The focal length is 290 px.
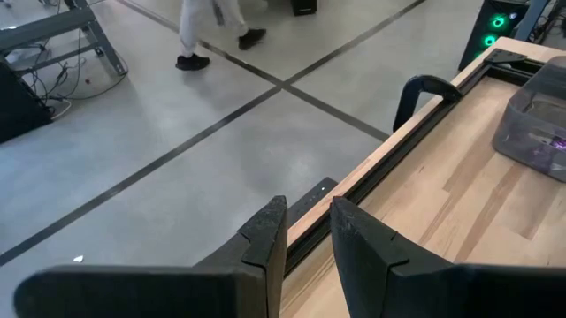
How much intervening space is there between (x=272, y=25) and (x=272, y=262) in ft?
10.441

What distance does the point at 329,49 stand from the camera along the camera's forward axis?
247.7cm

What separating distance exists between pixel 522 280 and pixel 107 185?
1.963 meters

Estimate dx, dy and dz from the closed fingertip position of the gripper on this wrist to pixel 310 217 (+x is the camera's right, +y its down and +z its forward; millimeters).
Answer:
(25, 58, 281)

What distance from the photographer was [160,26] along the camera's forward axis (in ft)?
10.498

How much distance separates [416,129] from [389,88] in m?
1.683

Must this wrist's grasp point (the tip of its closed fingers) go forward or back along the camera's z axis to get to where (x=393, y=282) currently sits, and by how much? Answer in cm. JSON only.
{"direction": "back", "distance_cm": 5.1}

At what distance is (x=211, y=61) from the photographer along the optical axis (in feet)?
8.387

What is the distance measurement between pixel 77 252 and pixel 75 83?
1831mm

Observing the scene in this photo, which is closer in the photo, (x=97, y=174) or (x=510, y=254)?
(x=510, y=254)

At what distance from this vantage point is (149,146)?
1876mm

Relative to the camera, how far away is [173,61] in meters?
2.628

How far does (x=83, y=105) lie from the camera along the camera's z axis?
2.285 meters

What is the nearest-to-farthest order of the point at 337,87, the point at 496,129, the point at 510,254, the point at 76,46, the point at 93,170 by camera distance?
1. the point at 510,254
2. the point at 496,129
3. the point at 93,170
4. the point at 337,87
5. the point at 76,46

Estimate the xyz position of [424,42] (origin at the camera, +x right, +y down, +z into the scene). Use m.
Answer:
(1.172, -0.997, 2.392)

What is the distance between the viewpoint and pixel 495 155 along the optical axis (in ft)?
1.457

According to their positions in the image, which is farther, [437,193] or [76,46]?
[76,46]

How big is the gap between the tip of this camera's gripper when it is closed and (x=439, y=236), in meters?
0.328

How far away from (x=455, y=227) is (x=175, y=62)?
273.8 centimetres

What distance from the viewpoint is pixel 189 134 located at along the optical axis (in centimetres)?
191.0

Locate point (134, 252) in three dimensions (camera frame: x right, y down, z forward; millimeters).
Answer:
(-718, 436, 1364)

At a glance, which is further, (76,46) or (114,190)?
(76,46)

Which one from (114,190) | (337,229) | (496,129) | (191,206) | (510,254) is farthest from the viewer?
(114,190)

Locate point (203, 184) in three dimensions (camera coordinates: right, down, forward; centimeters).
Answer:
(-45.4, 12.9, 161.0)

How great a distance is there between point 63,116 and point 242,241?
9.113 ft

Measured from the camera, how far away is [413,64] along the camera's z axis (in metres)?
2.189

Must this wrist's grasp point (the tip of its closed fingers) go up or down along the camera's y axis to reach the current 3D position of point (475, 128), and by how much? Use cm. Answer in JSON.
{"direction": "up", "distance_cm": 7.5}
